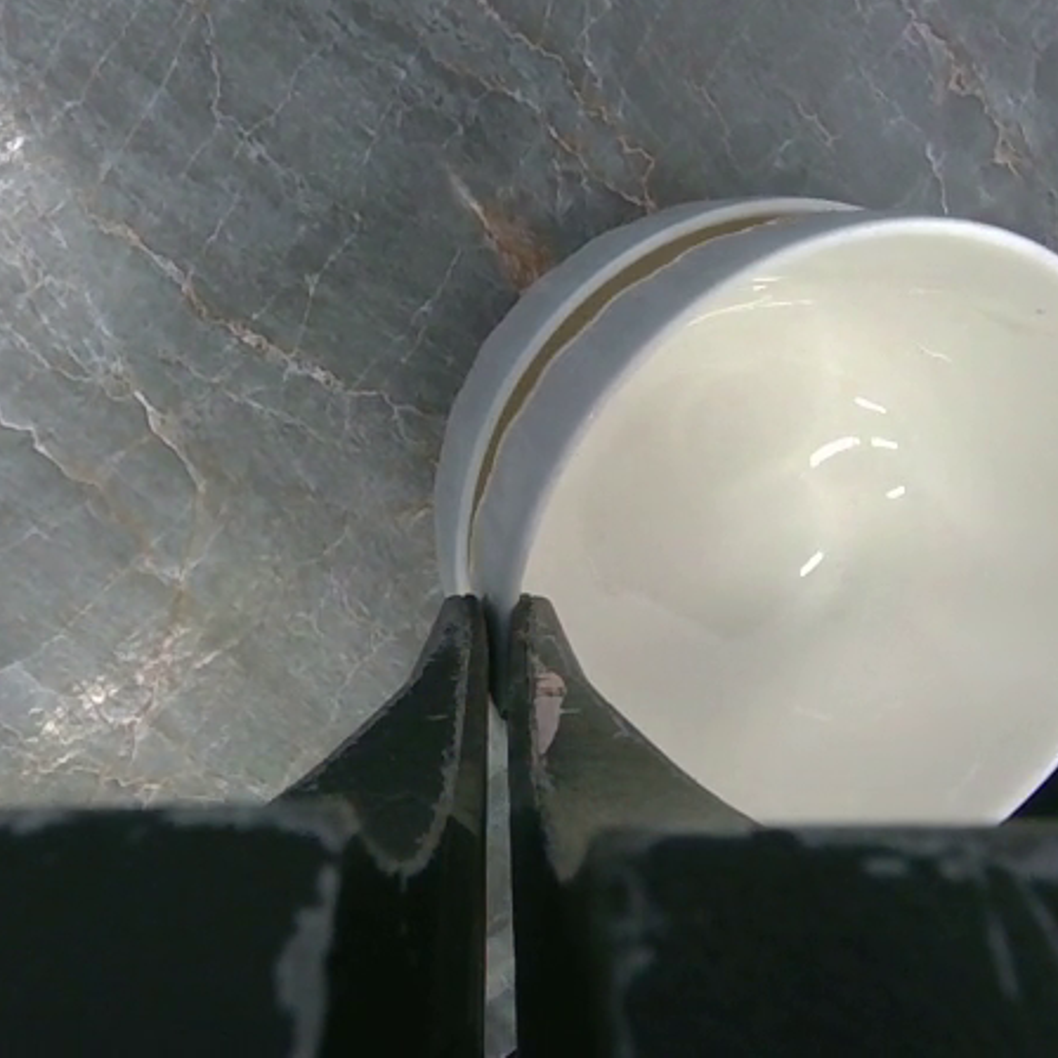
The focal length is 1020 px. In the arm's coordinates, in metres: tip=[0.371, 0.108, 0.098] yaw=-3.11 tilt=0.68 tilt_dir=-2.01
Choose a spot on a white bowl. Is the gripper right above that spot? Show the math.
White bowl: at (827, 478)
Spot straight below the gripper: (369, 474)
Error right in the image ~ 0.070 m
Error up in the image ~ 0.011 m
Image right, in the arm's axes = (cos(yaw), sin(yaw)) = (cos(-3.11), sin(-3.11)) = (-1.000, -0.032)
Image up, in the arm's axes = (-sin(yaw), cos(yaw)) = (0.032, -1.000)
Move = error right * image right + error up * image up = 0.070 * (-1.000, -0.032) + 0.011 * (0.032, -1.000) = (-0.070, -0.013) m
New position = tip + move = (0.371, 0.108) + (-0.070, -0.013) = (0.301, 0.095) m
Distance to move = sqrt((-0.070)**2 + (-0.013)**2) = 0.071 m
Lined up (within 0.02 m)? 0.071 >= 0.02, so no
